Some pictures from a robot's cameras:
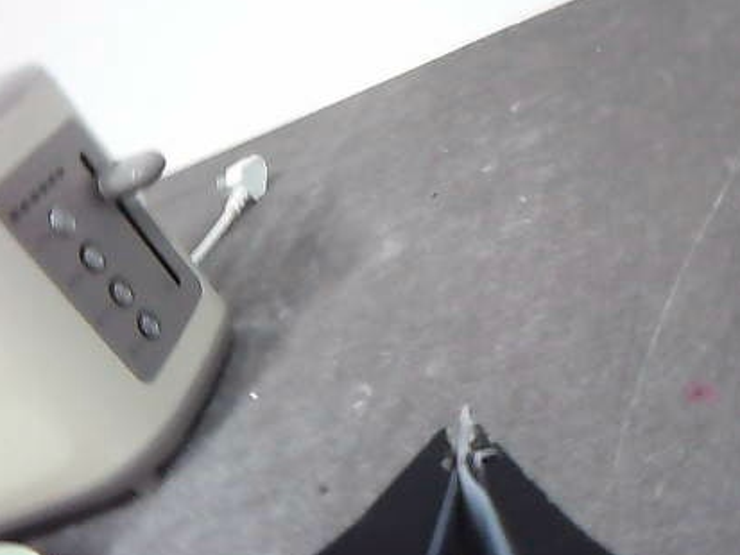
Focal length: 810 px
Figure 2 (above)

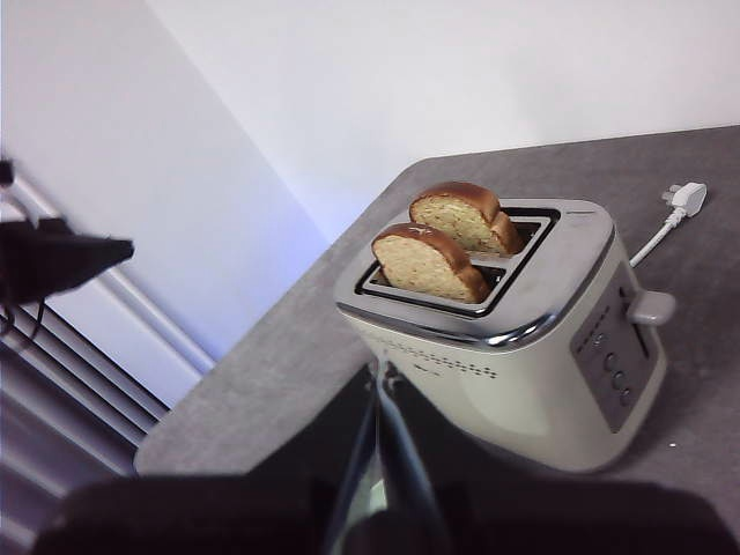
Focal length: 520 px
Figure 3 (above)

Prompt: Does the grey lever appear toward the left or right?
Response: right

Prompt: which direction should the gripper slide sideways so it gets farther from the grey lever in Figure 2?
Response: right

